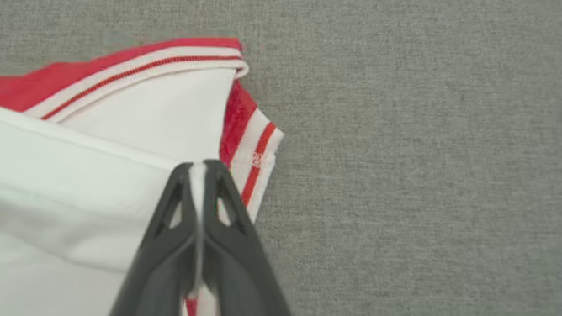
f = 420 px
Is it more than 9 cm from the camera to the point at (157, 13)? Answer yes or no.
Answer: yes
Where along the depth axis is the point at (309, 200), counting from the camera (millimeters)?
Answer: That's 169 mm.
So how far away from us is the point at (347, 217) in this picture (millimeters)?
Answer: The point at (347, 217) sits about 170 mm away.
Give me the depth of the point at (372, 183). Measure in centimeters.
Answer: It's about 17.7 cm away.
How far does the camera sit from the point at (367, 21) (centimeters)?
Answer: Maybe 21.1 cm.
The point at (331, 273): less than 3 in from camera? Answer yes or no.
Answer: no
